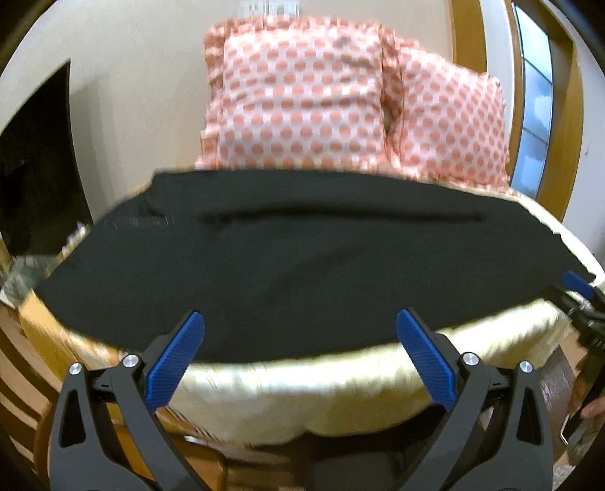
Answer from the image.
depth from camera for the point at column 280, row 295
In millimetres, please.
180 mm.
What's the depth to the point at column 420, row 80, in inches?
About 17.1 in.
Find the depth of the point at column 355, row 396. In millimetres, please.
The point at column 355, row 396 sits about 126 mm away.
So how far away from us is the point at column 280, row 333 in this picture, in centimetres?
Roughly 15.2 cm from the viewpoint.
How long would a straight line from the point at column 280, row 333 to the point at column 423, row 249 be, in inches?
Around 7.2 in.
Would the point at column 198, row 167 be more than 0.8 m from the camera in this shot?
no
